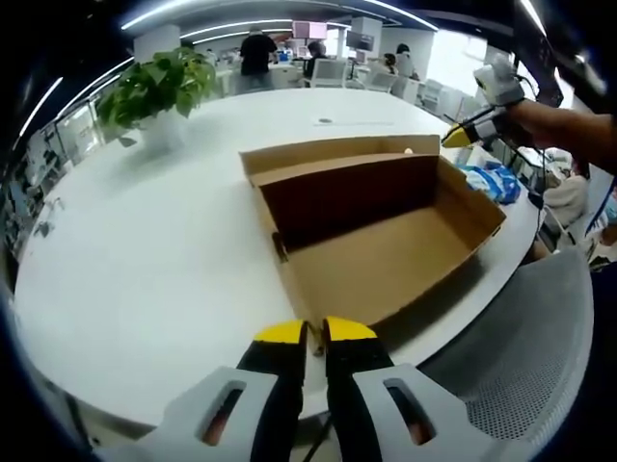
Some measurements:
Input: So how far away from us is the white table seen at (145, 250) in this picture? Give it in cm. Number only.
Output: 23.4
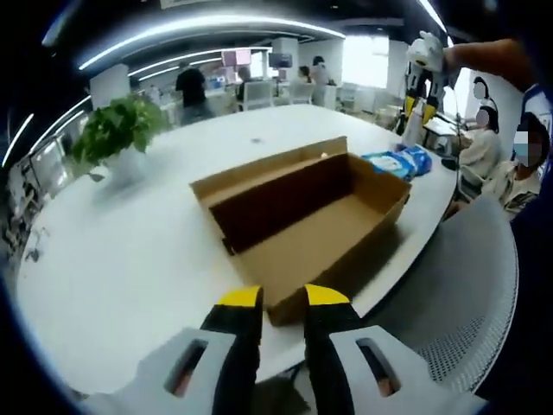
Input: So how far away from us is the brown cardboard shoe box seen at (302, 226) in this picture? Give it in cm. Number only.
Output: 31.4
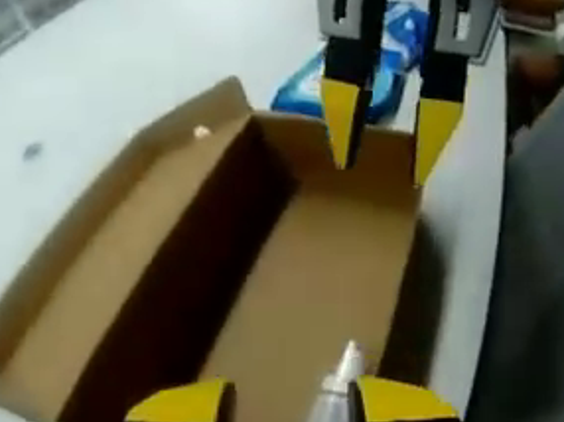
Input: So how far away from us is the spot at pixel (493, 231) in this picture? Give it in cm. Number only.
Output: 34.9
